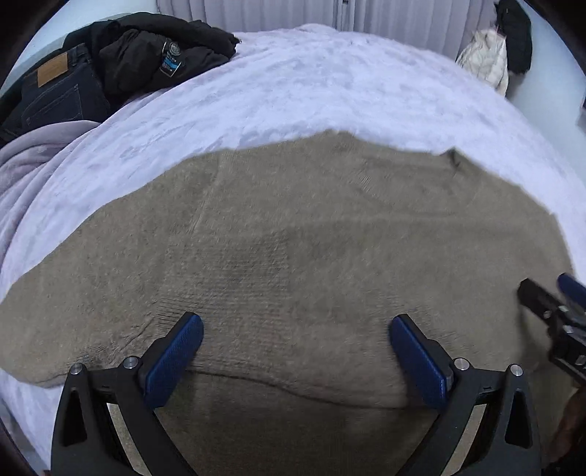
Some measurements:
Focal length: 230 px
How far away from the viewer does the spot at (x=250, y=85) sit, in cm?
It's roughly 26.5cm from the lens.
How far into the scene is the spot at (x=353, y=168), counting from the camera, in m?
The camera is 0.162m from the spot at (x=353, y=168).
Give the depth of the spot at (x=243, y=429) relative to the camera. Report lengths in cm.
That's 8.0cm.
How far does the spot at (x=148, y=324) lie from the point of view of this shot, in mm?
It's 103mm away.
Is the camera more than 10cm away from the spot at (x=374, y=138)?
yes
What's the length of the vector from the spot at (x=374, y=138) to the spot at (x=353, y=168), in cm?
Straight line: 6.5cm.
